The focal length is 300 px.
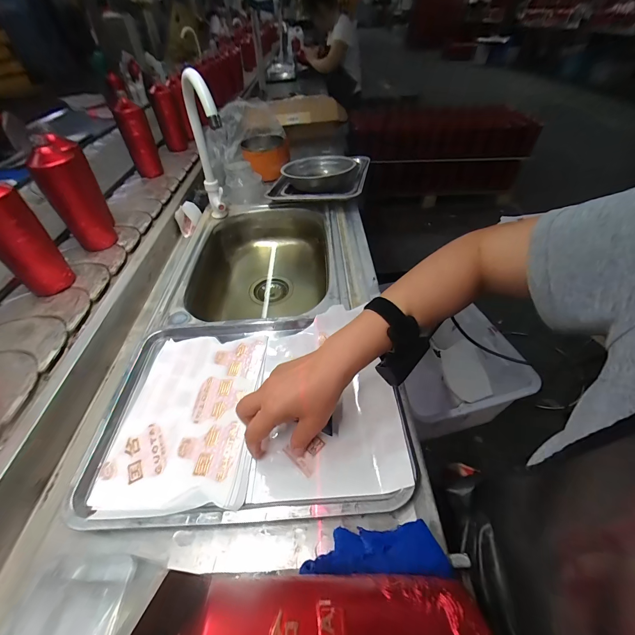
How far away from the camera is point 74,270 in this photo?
0.622 metres

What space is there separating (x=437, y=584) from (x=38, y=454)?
0.468 meters

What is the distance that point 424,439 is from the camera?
1059mm

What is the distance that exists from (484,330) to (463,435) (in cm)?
37.5

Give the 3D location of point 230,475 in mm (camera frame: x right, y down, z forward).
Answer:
(-101, 184, 353)

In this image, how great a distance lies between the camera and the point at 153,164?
3.084 feet

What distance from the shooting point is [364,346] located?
0.334 meters

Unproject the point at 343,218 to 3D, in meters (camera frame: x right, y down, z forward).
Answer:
(0.067, -0.254, 0.778)

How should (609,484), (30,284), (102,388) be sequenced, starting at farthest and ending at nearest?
(30,284) > (102,388) > (609,484)

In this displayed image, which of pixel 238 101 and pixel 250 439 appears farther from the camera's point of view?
pixel 238 101

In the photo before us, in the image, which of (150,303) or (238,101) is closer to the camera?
(150,303)

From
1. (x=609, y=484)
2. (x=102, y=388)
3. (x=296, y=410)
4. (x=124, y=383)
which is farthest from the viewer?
(x=102, y=388)

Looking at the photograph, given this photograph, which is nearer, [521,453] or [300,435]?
[300,435]

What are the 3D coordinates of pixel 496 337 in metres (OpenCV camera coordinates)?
(0.614, 0.068, 1.042)

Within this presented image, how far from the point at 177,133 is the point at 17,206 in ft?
2.564

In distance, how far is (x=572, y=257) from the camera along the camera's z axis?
246 millimetres

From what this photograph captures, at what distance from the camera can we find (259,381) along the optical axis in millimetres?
444

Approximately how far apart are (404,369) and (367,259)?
31.8cm

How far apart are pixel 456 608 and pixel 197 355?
418 mm

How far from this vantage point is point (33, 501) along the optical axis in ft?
1.217

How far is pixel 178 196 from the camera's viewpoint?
2.873ft

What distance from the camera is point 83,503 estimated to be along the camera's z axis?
335mm

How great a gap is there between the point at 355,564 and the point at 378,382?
196mm
